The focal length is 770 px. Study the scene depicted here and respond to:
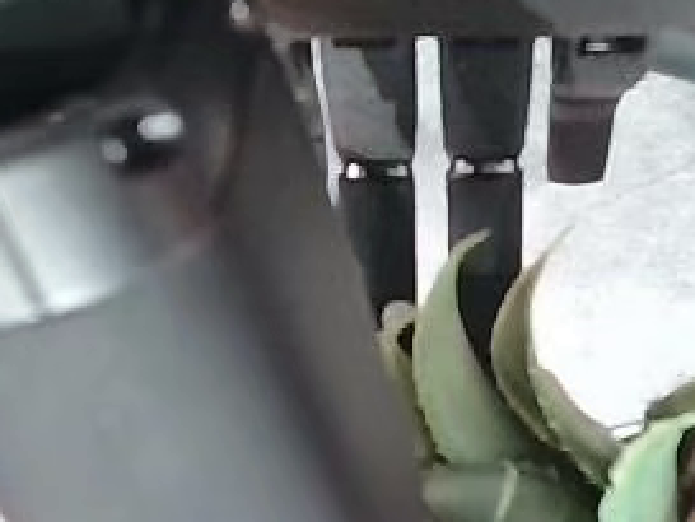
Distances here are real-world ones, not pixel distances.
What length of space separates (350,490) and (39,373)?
28mm

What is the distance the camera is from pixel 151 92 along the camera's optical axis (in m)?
0.05

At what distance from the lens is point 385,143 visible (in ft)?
0.44

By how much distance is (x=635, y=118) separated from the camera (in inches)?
29.46

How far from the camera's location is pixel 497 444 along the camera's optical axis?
131 millimetres

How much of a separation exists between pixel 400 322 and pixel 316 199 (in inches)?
2.74

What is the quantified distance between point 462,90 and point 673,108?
27.09 inches

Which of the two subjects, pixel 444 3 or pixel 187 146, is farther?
pixel 444 3

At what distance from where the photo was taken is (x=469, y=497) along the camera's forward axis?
0.415 ft

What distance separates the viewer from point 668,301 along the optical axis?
94.8 centimetres

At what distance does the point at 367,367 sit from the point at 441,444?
65 mm

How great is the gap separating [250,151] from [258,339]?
1.5 cm

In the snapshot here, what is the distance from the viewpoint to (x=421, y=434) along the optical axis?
13.4 cm

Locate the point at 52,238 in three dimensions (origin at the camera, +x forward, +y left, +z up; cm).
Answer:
(5.2, 1.9, 0.1)

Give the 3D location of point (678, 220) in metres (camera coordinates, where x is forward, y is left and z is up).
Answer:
(0.842, -0.374, 0.046)

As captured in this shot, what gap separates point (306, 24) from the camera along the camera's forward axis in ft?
0.34

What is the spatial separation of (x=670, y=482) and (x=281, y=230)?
9.1 centimetres

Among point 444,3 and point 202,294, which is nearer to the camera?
point 202,294

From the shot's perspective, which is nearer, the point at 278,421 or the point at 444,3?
the point at 278,421

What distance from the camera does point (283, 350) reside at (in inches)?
2.45

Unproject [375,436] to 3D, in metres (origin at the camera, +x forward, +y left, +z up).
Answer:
(0.073, -0.003, -0.017)
